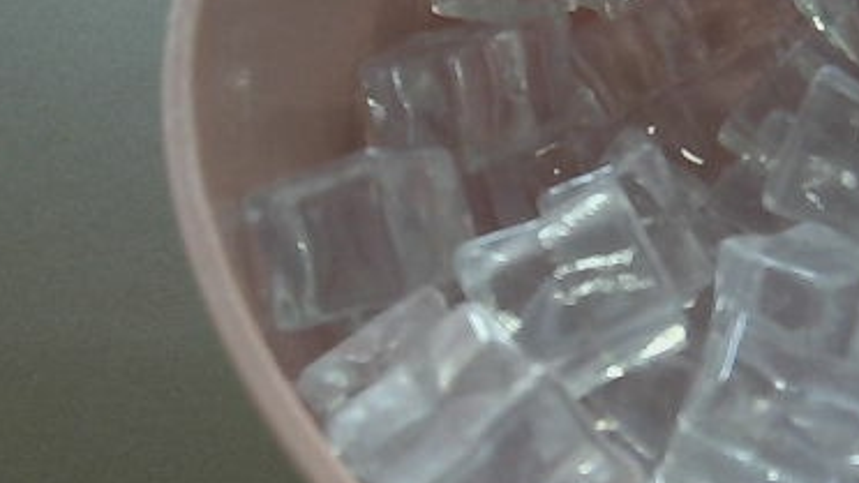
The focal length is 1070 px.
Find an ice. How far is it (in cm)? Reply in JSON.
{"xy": [356, 229], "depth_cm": 14.1}
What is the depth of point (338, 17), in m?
0.174
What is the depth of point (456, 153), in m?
0.180
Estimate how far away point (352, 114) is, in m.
0.179
